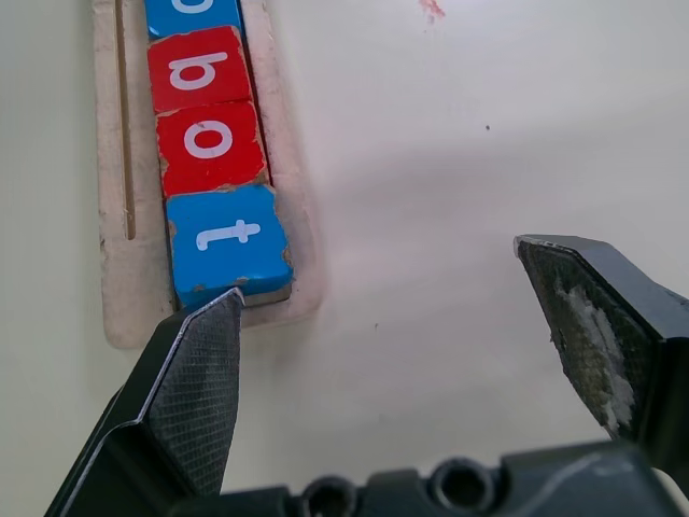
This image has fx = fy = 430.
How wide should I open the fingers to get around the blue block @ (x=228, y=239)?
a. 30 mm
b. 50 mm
a. 30 mm
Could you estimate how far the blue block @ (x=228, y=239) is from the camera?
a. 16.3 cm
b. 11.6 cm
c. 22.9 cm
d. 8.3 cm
b. 11.6 cm
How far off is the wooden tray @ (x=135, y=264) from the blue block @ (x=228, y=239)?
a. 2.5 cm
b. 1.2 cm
a. 2.5 cm
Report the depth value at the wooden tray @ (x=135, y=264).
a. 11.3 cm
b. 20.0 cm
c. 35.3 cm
a. 11.3 cm
